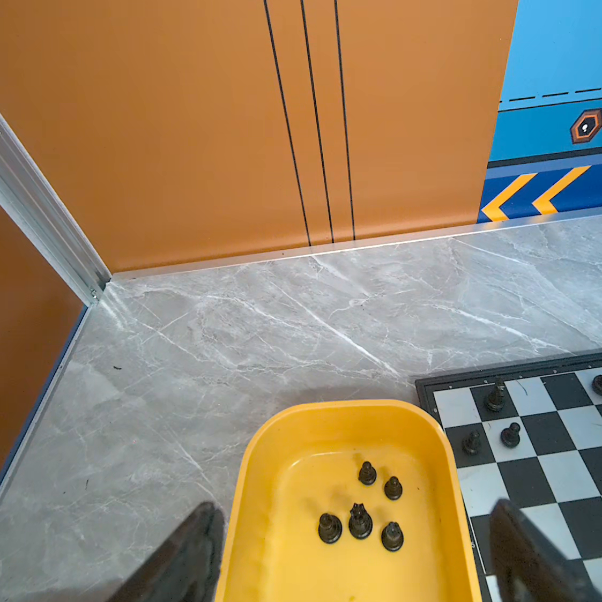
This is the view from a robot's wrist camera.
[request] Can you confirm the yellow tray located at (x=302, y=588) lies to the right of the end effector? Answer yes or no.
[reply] no
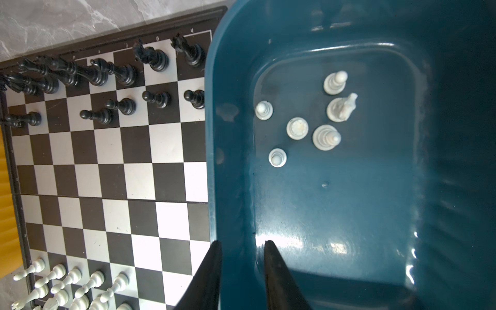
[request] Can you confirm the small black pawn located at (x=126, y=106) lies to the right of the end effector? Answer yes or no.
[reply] no
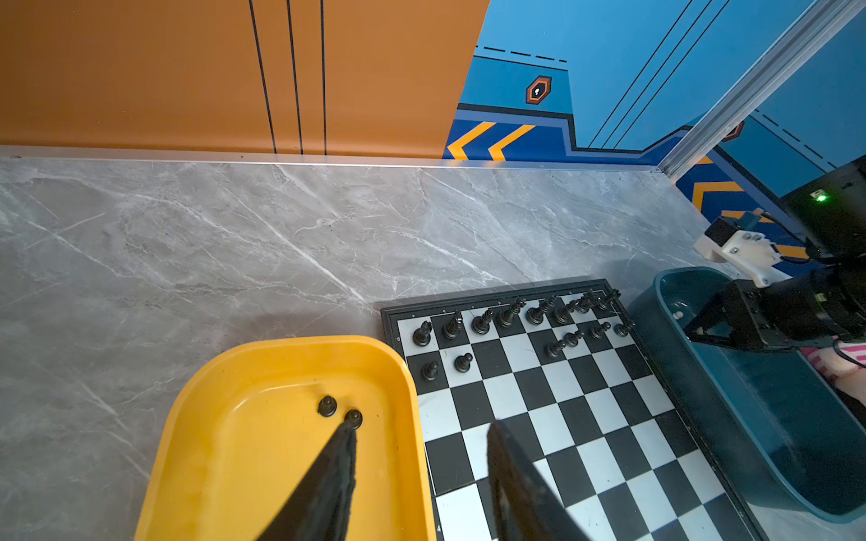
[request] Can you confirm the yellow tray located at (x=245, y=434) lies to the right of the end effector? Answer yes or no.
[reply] no
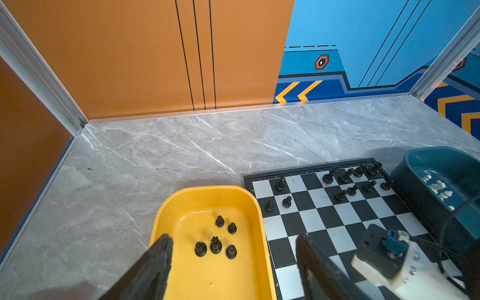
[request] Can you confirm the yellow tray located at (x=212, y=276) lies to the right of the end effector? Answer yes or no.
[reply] no
